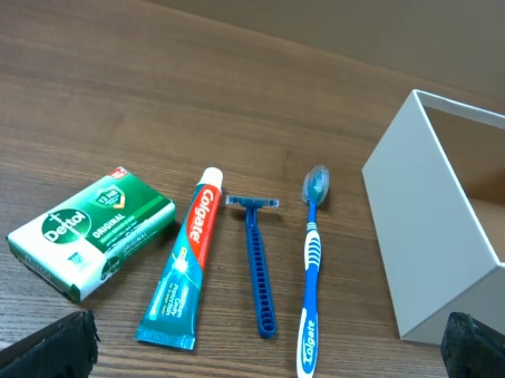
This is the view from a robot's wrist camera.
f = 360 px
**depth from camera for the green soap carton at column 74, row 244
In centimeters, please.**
21.4

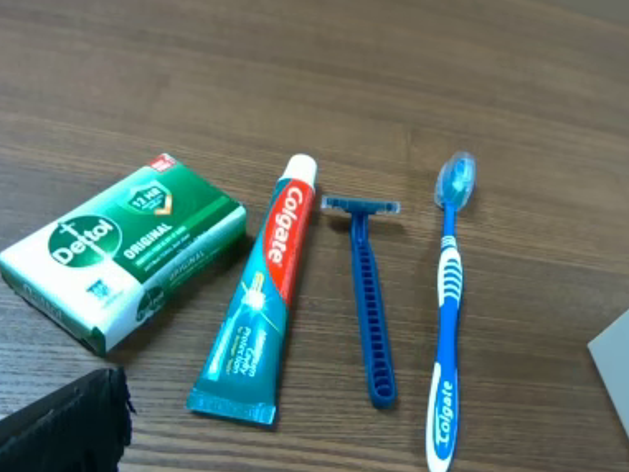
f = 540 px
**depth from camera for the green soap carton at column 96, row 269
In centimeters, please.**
21.3

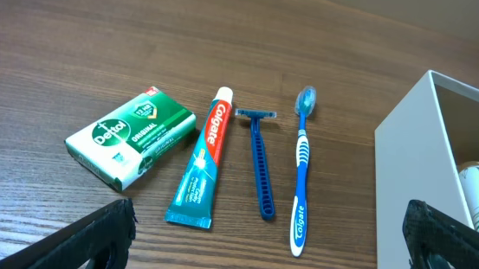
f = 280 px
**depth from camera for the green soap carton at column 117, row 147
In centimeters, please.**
21.3

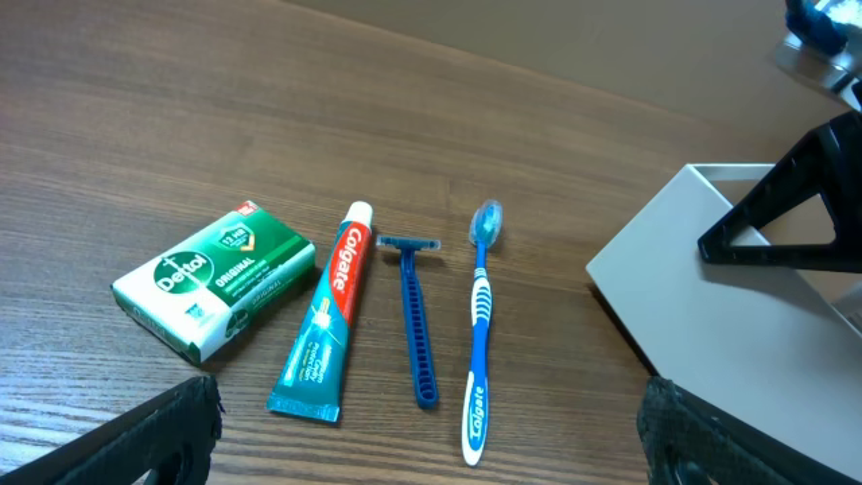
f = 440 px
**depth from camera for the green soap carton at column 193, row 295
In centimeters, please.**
21.3

